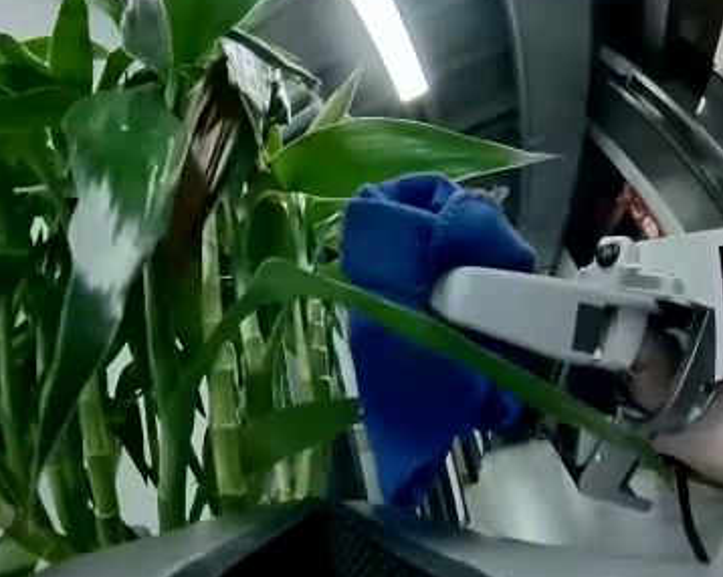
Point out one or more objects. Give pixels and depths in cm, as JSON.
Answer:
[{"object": "cloth", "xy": [412, 404], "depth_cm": 13.4}]

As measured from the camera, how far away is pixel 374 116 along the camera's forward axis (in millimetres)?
2198

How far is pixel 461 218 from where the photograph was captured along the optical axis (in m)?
0.128

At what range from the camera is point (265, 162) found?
0.267 m

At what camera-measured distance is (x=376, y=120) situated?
0.207m

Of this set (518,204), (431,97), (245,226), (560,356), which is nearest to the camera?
(560,356)

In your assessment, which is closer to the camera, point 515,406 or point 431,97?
point 515,406

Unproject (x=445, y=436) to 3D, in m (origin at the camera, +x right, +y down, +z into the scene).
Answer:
(0.041, 0.067, 0.130)

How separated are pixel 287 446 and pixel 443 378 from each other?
0.088 metres

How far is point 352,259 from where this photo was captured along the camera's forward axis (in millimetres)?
142

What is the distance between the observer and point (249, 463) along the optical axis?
0.132 meters

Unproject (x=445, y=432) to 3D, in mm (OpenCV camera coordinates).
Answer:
(41, 65, 130)

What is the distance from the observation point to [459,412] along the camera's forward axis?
0.130m

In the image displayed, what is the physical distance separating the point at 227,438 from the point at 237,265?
0.130 meters

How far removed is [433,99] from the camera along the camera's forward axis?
6.976 feet

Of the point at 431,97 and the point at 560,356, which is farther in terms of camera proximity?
the point at 431,97

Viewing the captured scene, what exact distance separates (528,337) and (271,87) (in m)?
0.206

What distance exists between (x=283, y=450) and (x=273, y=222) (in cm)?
20.3
